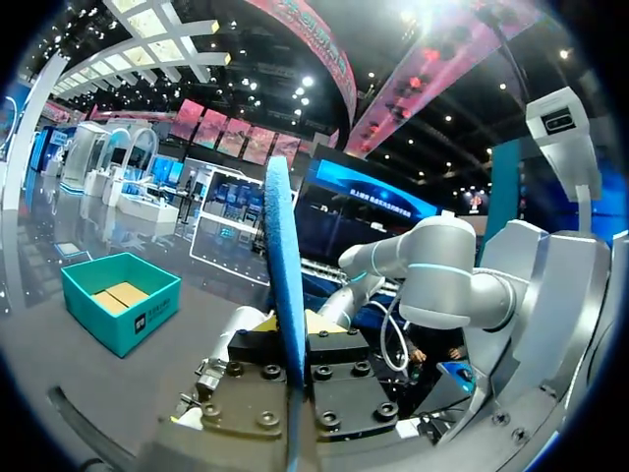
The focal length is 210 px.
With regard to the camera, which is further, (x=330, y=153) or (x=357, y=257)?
(x=330, y=153)

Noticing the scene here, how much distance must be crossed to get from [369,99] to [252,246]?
16.682ft

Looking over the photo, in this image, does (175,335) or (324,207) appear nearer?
(175,335)

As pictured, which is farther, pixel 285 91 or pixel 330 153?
pixel 285 91

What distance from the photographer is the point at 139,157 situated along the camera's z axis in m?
4.03

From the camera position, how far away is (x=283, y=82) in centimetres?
438.5

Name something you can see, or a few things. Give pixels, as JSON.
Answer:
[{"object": "insole", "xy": [280, 285]}]

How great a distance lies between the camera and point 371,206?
7.662 ft

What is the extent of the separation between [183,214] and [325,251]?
5075 millimetres

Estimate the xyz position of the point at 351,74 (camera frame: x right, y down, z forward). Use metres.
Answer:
(0.958, -3.508, 3.465)

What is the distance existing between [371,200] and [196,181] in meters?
5.63

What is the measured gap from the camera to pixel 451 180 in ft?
20.14

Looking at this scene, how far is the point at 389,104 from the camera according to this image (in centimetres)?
343.9

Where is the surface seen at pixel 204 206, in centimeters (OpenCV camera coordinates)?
(-301.3, -86.0, 556.6)

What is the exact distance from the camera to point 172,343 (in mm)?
476

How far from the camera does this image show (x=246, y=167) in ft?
20.76

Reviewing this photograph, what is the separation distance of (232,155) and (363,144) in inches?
163.91

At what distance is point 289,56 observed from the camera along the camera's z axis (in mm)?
3394
